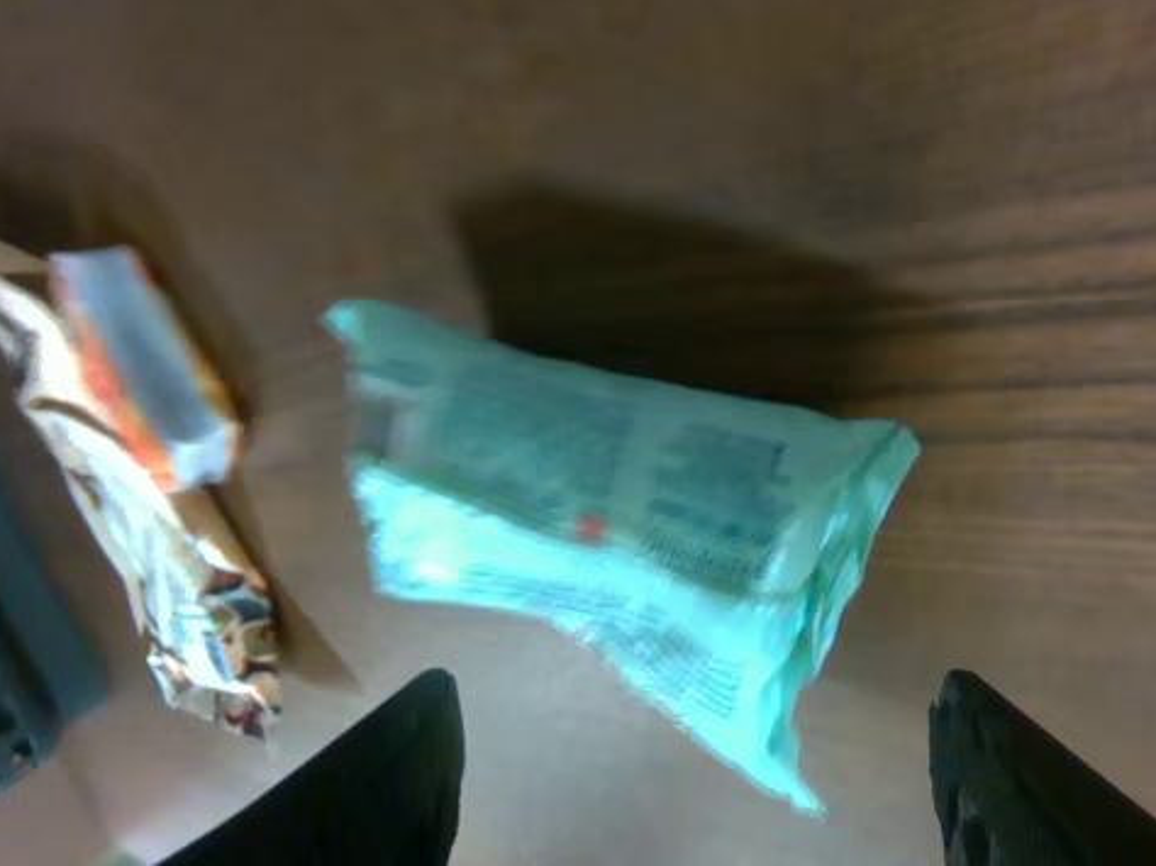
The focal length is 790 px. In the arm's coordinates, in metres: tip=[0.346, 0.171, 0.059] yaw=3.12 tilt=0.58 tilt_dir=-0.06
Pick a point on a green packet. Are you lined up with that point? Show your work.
Green packet: at (640, 511)
Spot straight below the gripper: (813, 574)
Offset right in the image ≈ -0.029 m
Offset up in the image ≈ 0.004 m
Image right, in the arm's axes = (cos(yaw), sin(yaw)) = (cos(3.12), sin(3.12)) = (-1.000, 0.022)
Image up, in the arm's axes = (-sin(yaw), cos(yaw)) = (-0.022, -1.000)
Move = offset right · image right + offset up · image up = -0.029 · (-1.000, 0.022) + 0.004 · (-0.022, -1.000) = (0.029, -0.005) m
Target = tip + move = (0.346, 0.171) + (0.029, -0.005) = (0.375, 0.166) m
Length of the move = √(0.029² + (-0.005)²) = 0.029 m
Lined up (within 0.02 m)? 0.029 ≥ 0.02, so no
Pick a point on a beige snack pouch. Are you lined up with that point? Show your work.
Beige snack pouch: at (201, 608)
Spot straight below the gripper: (813, 574)
Offset right in the image ≈ -0.260 m
Offset up in the image ≈ -0.120 m
Image right, in the arm's axes = (cos(yaw), sin(yaw)) = (cos(3.12), sin(3.12)) = (-1.000, 0.022)
Image up, in the arm's axes = (-sin(yaw), cos(yaw)) = (-0.022, -1.000)
Move = offset right · image right + offset up · image up = -0.260 · (-1.000, 0.022) + (-0.120) · (-0.022, -1.000) = (0.263, 0.114) m
Target = tip + move = (0.346, 0.171) + (0.263, 0.114) = (0.609, 0.285) m
Length of the move = √(0.263² + 0.114²) = 0.287 m
Lined up (within 0.02 m)? 0.287 ≥ 0.02, so no
